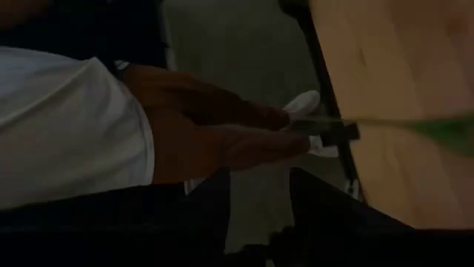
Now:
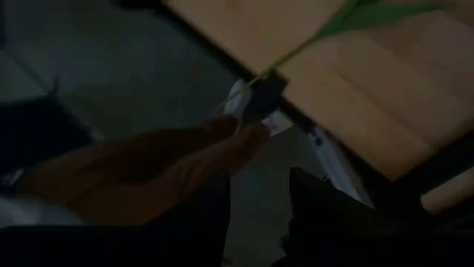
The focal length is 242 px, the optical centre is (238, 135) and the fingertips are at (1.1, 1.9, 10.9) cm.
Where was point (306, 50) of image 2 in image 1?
[390, 127]
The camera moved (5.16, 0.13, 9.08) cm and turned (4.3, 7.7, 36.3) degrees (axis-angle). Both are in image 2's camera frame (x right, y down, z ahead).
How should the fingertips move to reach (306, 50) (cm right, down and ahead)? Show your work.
In image 1: (390, 127)
Lens distortion: small
Corrected for the turn = (390, 127) rotated by (-4.3, -7.7, -36.3) degrees = (323, 72)
Disparity in y = 72 − 50 = 22 px
Pixels from centre = 72 − 135 = -63 px
Depth = (focal length × move down − pixels from centre × move ahead) ÷ disparity = (242 × 0.13 − (-63) × 9.08) ÷ 22 = (31.46 − (-572.04)) ÷ 22 = 603.5 ÷ 22 = 27.4 cm
Right of the camera = (x − centre x) × depth ÷ focal length = (306 − 238) × 27.4 ÷ 242 = 7.7 cm
Down from the camera = (y − centre y) × depth ÷ focal length = (50 − 135) × 27.4 ÷ 242 = -9.6 cm
From the fingertips = (right, down, depth) − fingertips = (7.7, -9.6, 27.4) − (1.1, 1.9, 10.9) = (6.6, -11.5, 16.5) cm
Would closing now pinch that exact spot? no
